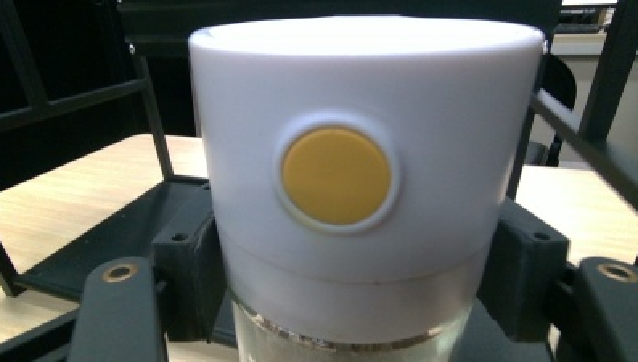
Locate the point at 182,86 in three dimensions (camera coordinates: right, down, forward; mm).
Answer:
(-625, -434, 1579)

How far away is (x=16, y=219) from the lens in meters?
0.462

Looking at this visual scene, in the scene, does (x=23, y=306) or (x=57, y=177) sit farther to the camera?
(x=57, y=177)

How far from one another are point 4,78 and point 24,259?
1150 mm

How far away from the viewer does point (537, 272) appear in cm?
7.0

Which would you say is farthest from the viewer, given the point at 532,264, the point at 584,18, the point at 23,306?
the point at 584,18

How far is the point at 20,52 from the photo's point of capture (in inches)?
12.79

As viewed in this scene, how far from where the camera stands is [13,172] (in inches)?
47.42

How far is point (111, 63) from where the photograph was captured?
1.415 metres

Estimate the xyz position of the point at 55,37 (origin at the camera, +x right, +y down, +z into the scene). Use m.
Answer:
(-0.985, -0.535, 1.271)

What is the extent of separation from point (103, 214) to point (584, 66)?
1606 mm

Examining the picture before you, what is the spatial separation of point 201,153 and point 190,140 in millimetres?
92

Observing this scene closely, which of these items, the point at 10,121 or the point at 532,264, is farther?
the point at 10,121

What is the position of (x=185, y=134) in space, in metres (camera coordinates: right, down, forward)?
(-0.633, -0.221, 1.642)

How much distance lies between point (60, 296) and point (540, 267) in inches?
15.58

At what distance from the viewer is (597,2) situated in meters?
1.506

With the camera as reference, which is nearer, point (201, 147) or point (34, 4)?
point (201, 147)

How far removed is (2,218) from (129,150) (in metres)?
0.268

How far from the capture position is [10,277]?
334mm

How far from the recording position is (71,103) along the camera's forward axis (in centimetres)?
38.2

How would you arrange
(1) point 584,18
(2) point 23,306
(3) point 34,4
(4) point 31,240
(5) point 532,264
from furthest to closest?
(1) point 584,18
(3) point 34,4
(4) point 31,240
(2) point 23,306
(5) point 532,264

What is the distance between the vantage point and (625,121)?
1.360 meters

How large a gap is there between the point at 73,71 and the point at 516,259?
5.491 feet
